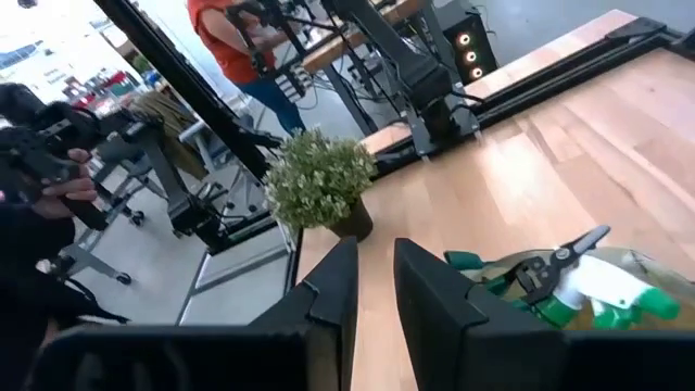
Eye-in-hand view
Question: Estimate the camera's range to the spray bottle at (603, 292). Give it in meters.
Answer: 0.241

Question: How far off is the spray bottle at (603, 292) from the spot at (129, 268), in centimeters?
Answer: 417.5

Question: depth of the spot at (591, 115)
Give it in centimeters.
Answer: 55.1

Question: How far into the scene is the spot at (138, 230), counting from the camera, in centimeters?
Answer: 428.6

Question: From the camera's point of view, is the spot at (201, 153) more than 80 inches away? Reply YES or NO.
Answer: YES

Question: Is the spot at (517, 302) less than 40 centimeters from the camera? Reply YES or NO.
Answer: YES

